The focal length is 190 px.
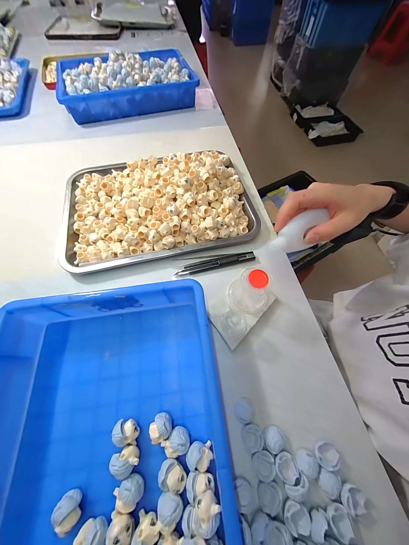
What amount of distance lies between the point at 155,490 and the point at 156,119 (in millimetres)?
754

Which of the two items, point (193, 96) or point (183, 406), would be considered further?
point (193, 96)

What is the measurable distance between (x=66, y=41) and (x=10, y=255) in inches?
40.23

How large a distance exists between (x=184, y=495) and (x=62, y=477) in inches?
5.27

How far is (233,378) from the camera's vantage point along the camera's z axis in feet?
0.801

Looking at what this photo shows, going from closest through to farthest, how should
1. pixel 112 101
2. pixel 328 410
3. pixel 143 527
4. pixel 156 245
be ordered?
1. pixel 143 527
2. pixel 328 410
3. pixel 156 245
4. pixel 112 101

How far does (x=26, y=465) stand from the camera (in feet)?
0.681

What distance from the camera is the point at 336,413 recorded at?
23.1 centimetres

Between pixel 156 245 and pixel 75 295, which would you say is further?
pixel 156 245

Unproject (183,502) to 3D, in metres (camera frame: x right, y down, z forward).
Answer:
(-0.021, 0.227, 0.184)

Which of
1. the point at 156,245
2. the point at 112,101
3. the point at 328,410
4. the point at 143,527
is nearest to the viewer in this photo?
the point at 143,527

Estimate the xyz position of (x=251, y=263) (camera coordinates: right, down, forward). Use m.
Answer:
(0.081, -0.016, 0.324)

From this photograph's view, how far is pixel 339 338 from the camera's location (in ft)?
0.945

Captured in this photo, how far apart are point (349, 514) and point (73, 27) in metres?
1.515

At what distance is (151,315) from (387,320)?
0.311 metres

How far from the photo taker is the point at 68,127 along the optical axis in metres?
0.502

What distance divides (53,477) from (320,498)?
285 millimetres

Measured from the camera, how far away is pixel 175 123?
553mm

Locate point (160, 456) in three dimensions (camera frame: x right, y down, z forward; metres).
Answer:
(-0.048, 0.205, 0.207)

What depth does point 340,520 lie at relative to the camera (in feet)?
0.603

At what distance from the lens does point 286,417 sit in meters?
0.228

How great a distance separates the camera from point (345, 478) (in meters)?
0.202
